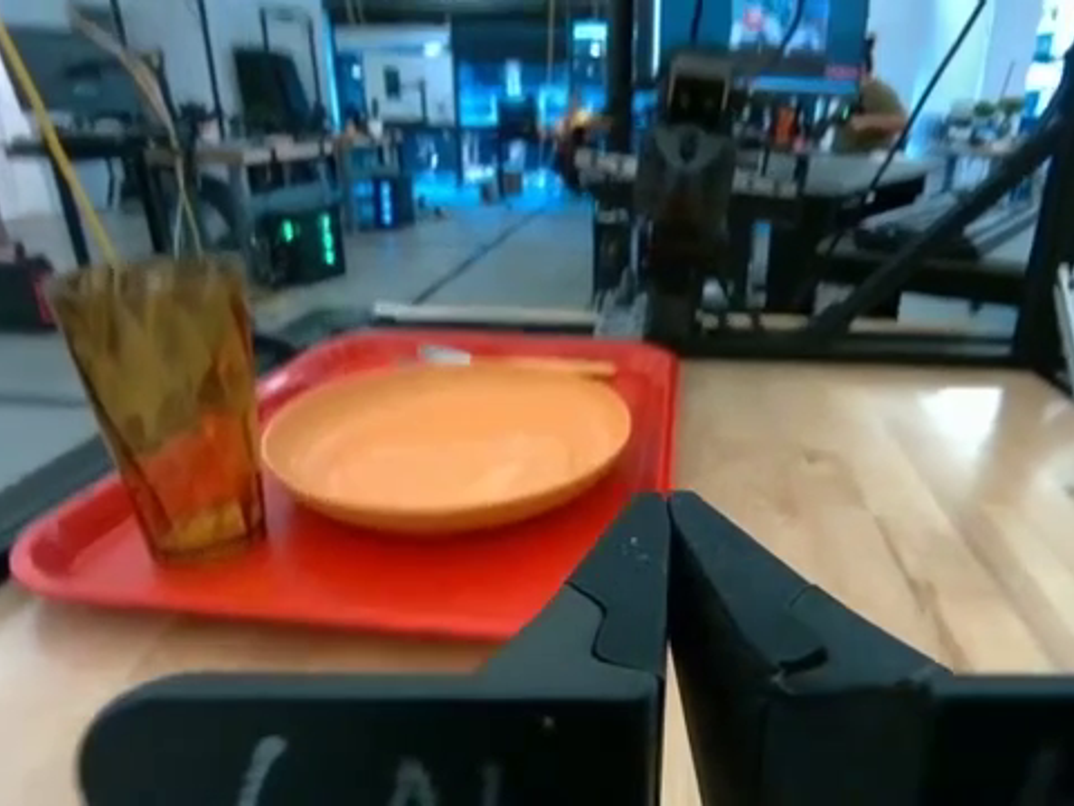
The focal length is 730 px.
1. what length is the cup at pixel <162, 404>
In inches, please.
6.3 in
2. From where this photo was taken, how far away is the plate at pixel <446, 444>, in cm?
53.3 cm
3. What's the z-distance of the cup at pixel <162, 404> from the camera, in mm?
357 mm
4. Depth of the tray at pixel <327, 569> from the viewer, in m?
0.397 m
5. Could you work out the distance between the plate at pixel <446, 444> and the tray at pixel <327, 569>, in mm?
154 mm
